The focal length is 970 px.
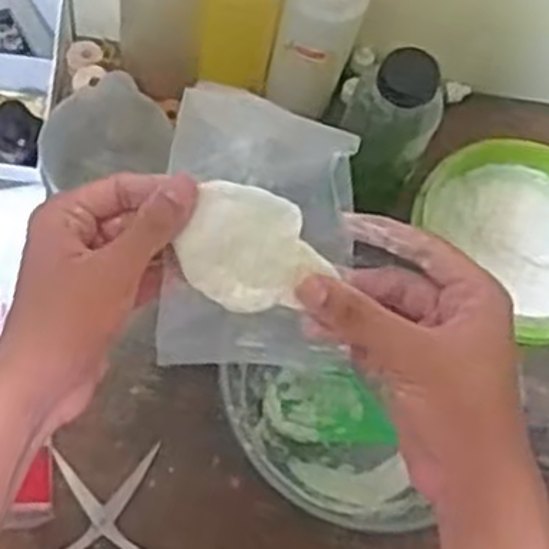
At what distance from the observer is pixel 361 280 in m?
0.504

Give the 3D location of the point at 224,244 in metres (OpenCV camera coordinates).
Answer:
(-0.025, -0.015, 0.492)

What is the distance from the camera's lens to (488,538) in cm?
46.0

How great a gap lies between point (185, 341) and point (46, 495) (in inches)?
11.29

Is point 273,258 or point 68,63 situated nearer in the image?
point 273,258

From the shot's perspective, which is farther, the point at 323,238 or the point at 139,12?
the point at 139,12

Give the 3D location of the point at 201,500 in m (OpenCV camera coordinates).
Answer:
(-0.056, 0.164, 0.744)

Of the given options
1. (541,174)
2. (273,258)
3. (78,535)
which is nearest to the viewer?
(273,258)

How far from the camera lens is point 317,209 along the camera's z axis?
0.497 m

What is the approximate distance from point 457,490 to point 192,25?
428 mm

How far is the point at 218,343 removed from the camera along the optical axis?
0.501 meters

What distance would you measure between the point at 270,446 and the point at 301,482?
0.114 ft

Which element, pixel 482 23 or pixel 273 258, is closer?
pixel 273 258

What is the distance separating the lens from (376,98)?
687 millimetres

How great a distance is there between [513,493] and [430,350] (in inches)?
2.66

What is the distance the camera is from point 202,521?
73.9cm

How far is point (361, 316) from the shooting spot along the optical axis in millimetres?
482

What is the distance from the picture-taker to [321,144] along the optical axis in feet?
1.640

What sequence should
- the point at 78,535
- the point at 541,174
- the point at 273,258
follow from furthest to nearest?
the point at 541,174 → the point at 78,535 → the point at 273,258

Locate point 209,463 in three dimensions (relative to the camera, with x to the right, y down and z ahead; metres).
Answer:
(-0.050, 0.140, 0.756)

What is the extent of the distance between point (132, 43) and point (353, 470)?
367 mm

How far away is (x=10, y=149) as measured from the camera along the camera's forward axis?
76.6cm

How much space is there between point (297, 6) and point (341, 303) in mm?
310
